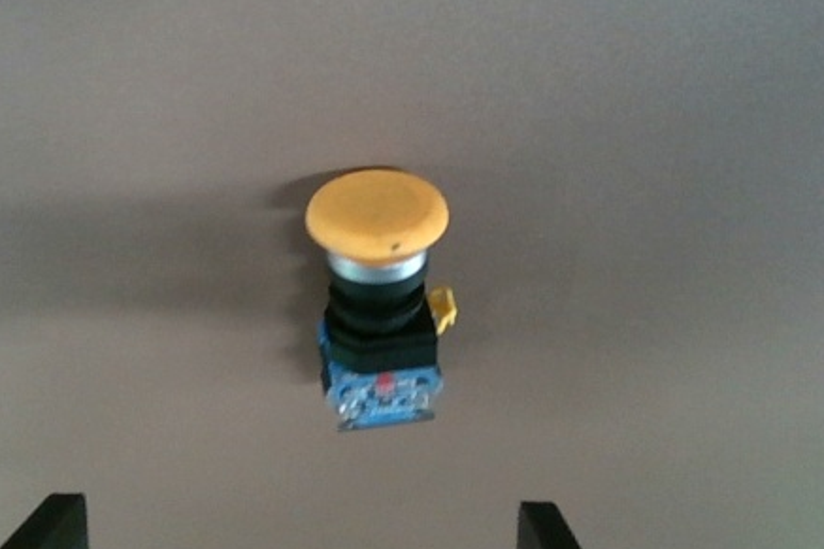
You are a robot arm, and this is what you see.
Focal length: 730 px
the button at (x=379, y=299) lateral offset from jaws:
Right: 2 cm.
